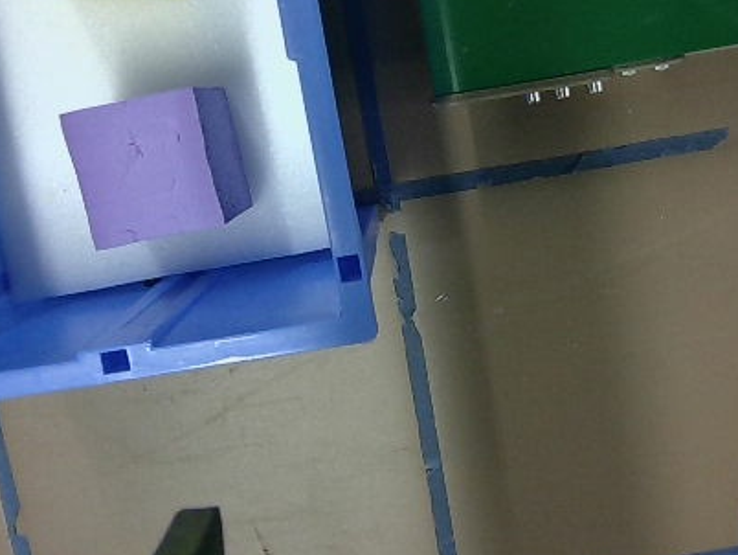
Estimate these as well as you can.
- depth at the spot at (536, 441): 19.0 in
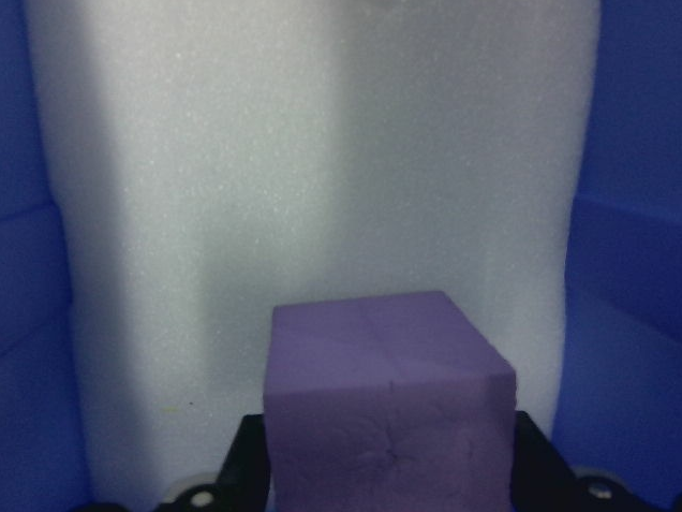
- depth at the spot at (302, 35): 6.4 in
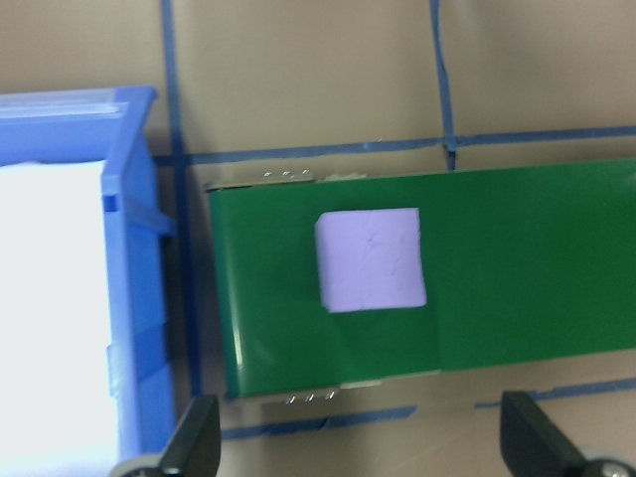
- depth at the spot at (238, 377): 12.7 in
